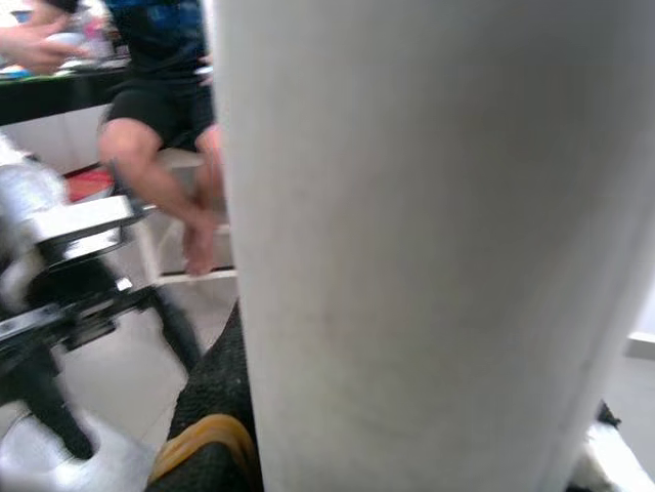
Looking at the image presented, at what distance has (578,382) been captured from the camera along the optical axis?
59 millimetres

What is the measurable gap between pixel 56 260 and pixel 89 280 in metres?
0.022

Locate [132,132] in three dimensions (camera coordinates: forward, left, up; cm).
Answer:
(105.7, 49.9, 27.7)

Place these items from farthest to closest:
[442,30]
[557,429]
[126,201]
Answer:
1. [126,201]
2. [557,429]
3. [442,30]

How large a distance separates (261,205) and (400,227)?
0.020 m

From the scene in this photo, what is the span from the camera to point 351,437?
0.199 feet

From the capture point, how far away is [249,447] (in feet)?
0.211

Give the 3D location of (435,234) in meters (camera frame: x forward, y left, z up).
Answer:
(0.048, -0.012, 0.001)

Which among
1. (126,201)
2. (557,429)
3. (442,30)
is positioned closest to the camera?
(442,30)

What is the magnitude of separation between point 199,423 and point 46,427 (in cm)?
19.4

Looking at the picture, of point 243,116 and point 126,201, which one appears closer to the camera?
point 243,116

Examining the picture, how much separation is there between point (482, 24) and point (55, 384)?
0.241m

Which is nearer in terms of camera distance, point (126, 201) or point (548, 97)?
point (548, 97)

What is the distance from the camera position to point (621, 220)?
0.156ft

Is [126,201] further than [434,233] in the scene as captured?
Yes

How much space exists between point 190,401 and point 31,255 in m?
0.184

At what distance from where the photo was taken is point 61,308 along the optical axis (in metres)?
0.208

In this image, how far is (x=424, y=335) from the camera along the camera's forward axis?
53 mm

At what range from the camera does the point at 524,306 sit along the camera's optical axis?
5.1cm

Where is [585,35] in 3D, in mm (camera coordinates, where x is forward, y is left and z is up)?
(39, -24, 19)

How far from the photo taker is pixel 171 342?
24.2 cm

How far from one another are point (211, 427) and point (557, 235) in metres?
0.053

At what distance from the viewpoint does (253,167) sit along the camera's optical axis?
5.6cm
